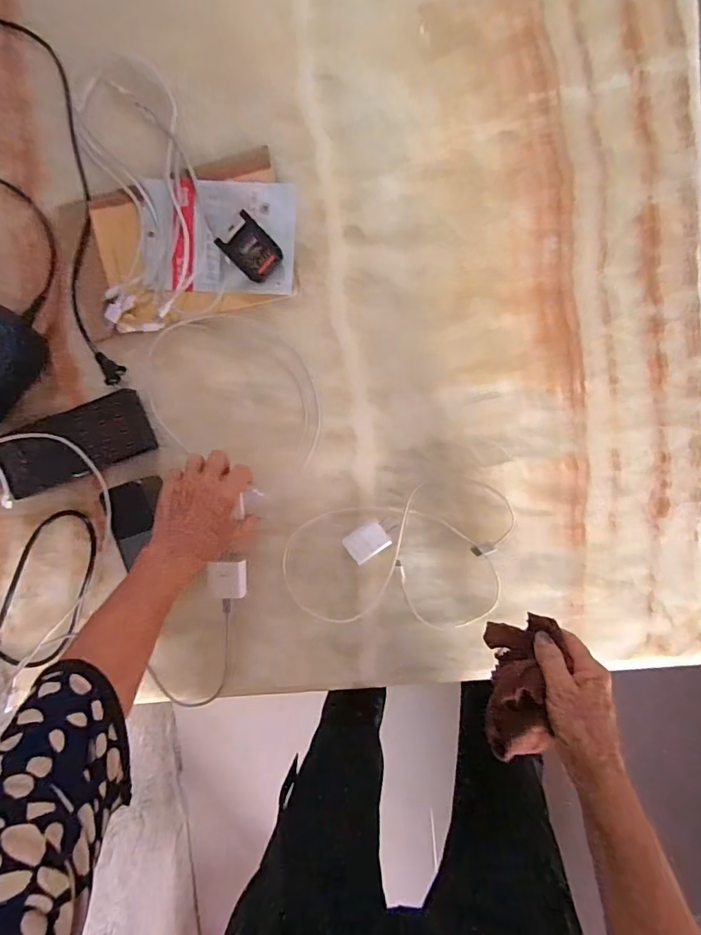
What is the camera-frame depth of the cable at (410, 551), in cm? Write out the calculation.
Edge pixels: (288, 540), (506, 540)
Real size parallel to the image plane ≈ 25.2 cm
Size in the image = 506 - 288 = 218 px
Focal length ≈ 470 px
Depth = focal length * real size / size in the image = 470 * 25.2 / 218 = 54.3 cm
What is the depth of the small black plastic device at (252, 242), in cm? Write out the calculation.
Edge pixels: (230, 228), (274, 272)
Real size parallel to the image plane ≈ 6.6 cm
Size in the image = sqrt((274 - 230)^2 + (272 - 228)^2) = 62 px
Depth = focal length * real size / size in the image = 470 * 6.6 / 62 = 50.0 cm
